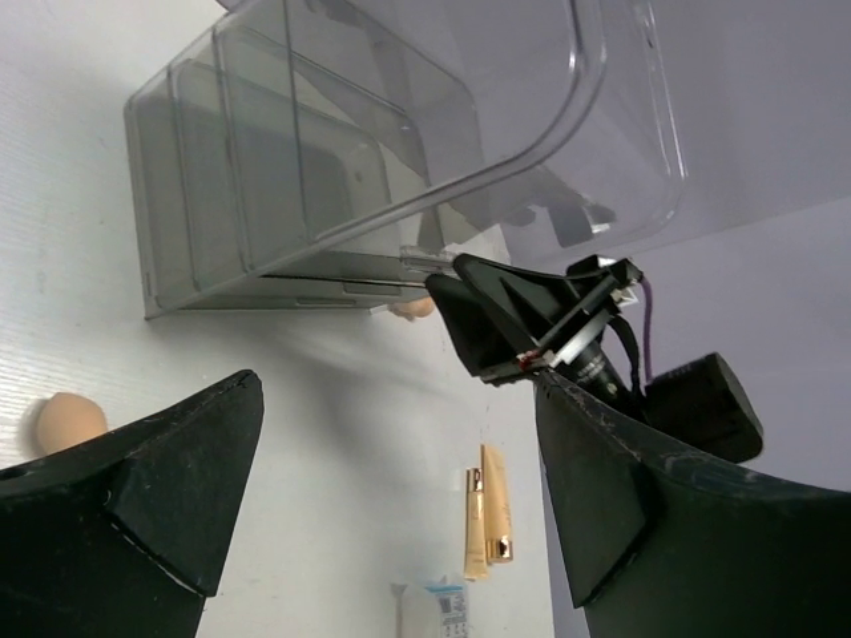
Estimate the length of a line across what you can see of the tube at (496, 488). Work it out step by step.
Real size: about 14.4 cm
Endpoints: (494, 448), (500, 563)
Size in pixels = sqrt((500 - 494)^2 + (563 - 448)^2) = 115 px
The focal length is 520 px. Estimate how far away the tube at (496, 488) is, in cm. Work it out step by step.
Depth = focal length * real size / size in pixels = 520 * 14.4 / 115 = 65.1 cm
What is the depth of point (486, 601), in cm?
62.6
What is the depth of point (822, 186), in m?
0.713
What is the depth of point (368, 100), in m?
0.258
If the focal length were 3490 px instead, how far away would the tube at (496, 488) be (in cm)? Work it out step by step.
Depth = focal length * real size / size in pixels = 3490 * 14.4 / 115 = 437.0 cm
